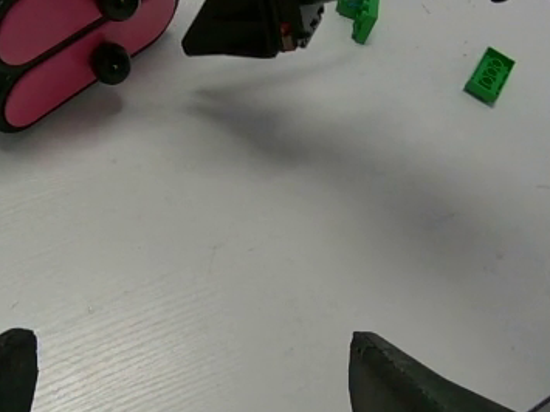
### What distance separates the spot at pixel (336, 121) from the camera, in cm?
Around 54.6 centimeters

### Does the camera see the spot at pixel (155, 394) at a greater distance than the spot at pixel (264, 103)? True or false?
False

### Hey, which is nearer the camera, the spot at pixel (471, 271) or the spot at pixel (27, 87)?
The spot at pixel (27, 87)

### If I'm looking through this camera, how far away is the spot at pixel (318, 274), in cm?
Around 45.2 centimeters

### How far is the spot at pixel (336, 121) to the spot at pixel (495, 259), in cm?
Around 17.5 centimeters

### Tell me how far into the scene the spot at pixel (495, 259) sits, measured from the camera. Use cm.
Around 51.2 centimeters

